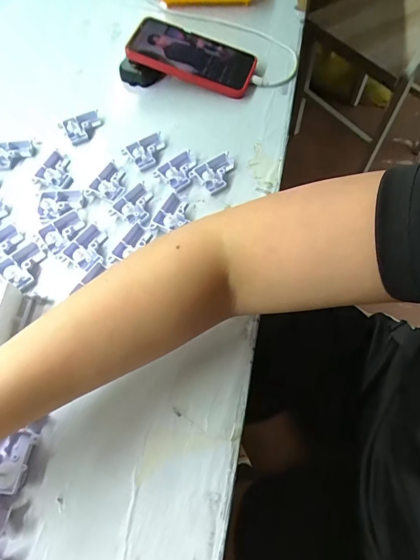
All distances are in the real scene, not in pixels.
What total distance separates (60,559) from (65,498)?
0.036 metres

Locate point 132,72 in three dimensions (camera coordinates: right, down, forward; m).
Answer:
(-0.104, -0.278, 0.454)

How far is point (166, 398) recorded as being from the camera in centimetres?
28.0

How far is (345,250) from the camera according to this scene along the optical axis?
0.618 ft

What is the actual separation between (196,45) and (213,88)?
0.240ft

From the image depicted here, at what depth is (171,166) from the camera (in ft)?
1.255

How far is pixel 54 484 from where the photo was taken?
0.253 meters

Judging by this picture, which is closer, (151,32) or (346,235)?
(346,235)

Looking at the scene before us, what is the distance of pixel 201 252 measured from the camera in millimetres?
213

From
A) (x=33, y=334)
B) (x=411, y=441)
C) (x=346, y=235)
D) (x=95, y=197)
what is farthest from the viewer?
(x=95, y=197)

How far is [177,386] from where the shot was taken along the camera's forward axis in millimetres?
285

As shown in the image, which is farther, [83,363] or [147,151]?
[147,151]

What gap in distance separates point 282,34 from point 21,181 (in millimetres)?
423

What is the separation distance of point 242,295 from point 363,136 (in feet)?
3.589

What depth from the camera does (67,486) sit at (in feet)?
0.831

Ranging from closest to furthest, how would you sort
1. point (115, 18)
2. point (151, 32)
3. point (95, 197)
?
point (95, 197), point (151, 32), point (115, 18)

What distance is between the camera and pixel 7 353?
20.5 cm

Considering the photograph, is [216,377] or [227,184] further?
[227,184]

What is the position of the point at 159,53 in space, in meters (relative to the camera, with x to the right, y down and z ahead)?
(-0.065, -0.293, 0.438)

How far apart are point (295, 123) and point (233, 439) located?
1.241 metres

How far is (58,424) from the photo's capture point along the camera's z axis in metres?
0.267

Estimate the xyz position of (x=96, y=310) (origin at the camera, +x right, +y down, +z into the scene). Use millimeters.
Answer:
(-70, 19, 210)

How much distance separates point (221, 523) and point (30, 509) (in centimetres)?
14.0
